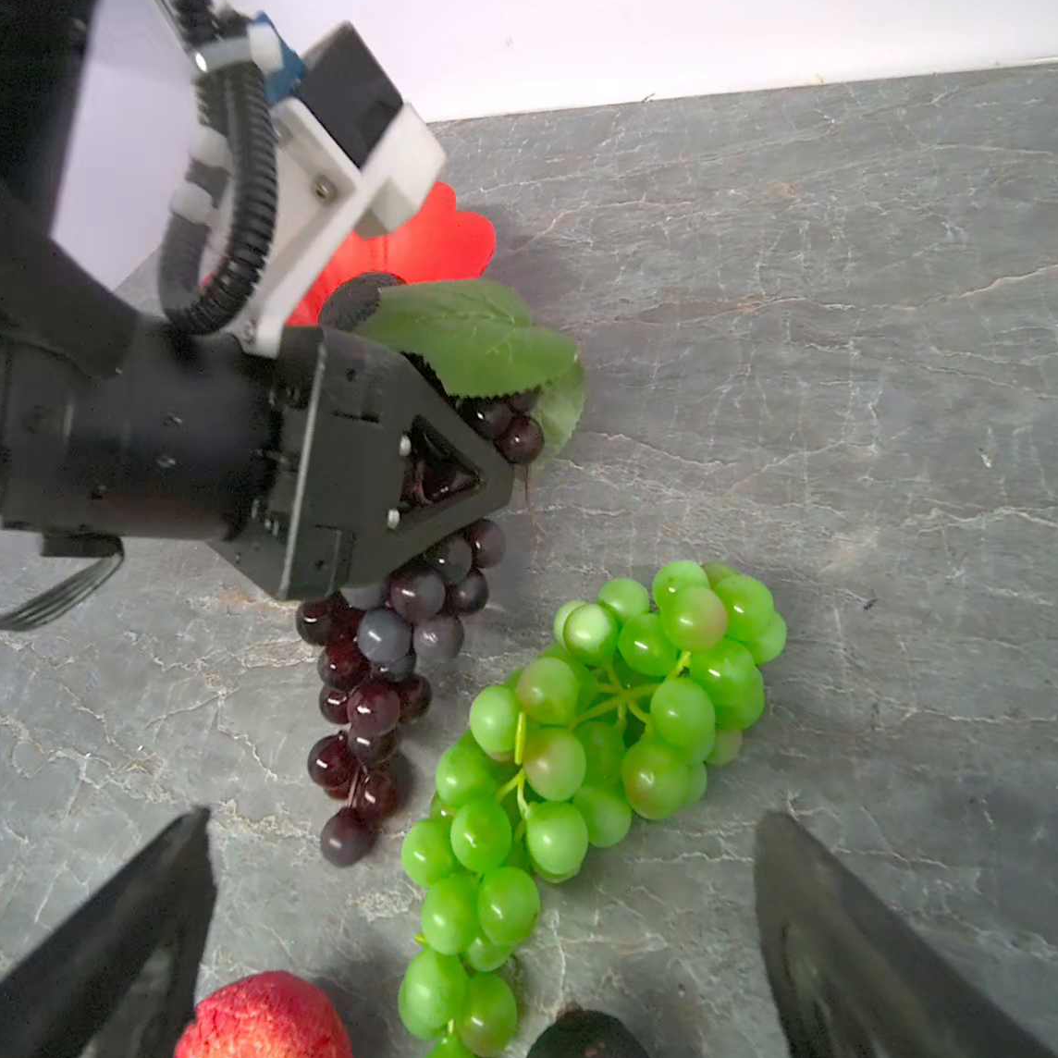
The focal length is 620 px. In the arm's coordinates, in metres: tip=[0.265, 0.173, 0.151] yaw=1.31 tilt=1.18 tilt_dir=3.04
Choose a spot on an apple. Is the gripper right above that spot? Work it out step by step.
Apple: at (266, 1023)
Going straight down, the gripper lands at: (628, 946)
Gap right in the picture ≈ -0.100 m
Gap up in the picture ≈ -0.017 m
Picture right, in the arm's axes = (cos(yaw), sin(yaw)) = (cos(1.31), sin(1.31)) = (0.258, 0.966)
Picture up, in the arm's axes = (-sin(yaw), cos(yaw)) = (-0.966, 0.258)
Move = gap right × picture right + gap up × picture up = -0.100 × (0.258, 0.966) + (-0.017) × (-0.966, 0.258) = (-0.009, -0.101) m
New position = tip + move = (0.265, 0.173) + (-0.009, -0.101) = (0.256, 0.072) m
Length of the move = √((-0.009)² + (-0.101)²) = 0.101 m
Lined up (within 0.02 m)? 0.101 ≥ 0.02, so no
